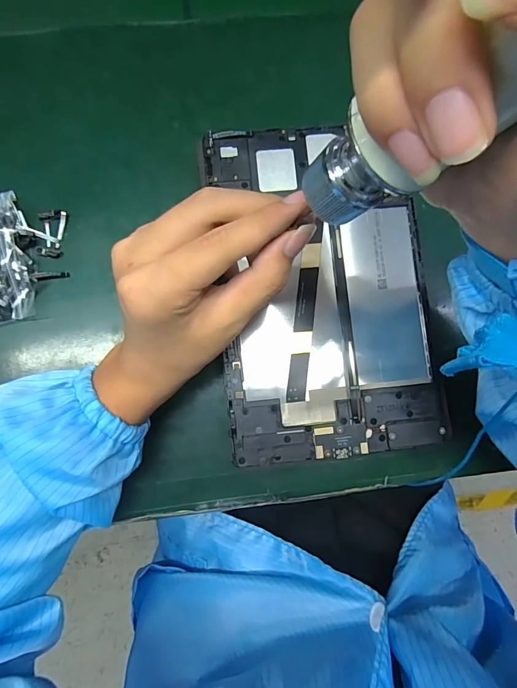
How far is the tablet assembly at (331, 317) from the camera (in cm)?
27.0
